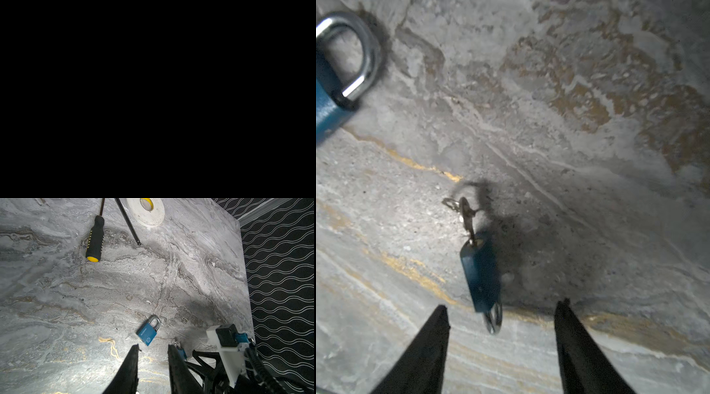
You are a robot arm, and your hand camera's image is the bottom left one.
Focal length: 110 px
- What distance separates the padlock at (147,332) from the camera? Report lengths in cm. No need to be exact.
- Roughly 25 centimetres
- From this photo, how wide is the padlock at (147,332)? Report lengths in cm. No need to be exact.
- Roughly 4 centimetres
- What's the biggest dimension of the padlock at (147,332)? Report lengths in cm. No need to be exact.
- Roughly 6 centimetres
